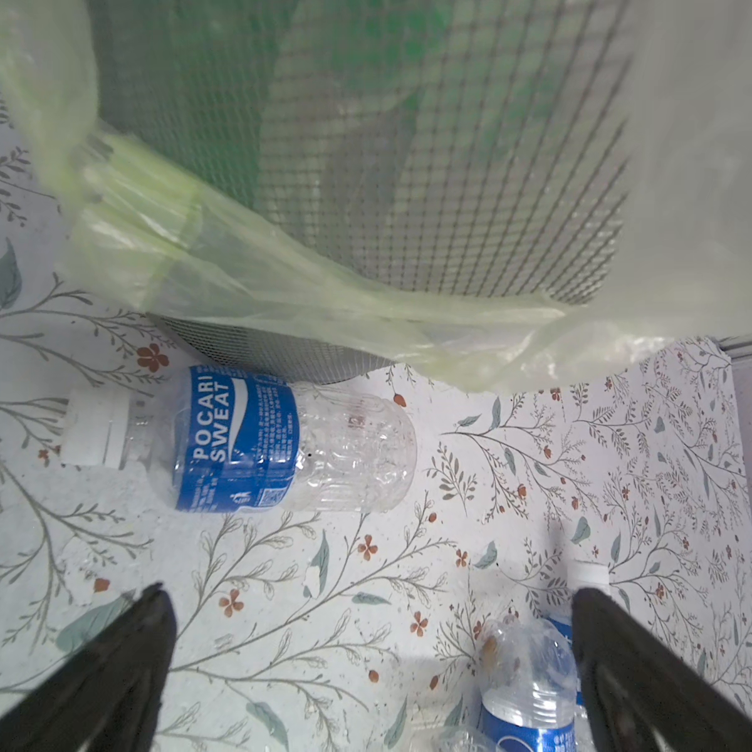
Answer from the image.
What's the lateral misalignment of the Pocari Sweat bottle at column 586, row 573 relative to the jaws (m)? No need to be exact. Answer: 0.15 to the right
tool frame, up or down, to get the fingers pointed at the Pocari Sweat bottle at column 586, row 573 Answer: down
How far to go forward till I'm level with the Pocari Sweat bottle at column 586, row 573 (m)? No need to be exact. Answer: 0.16
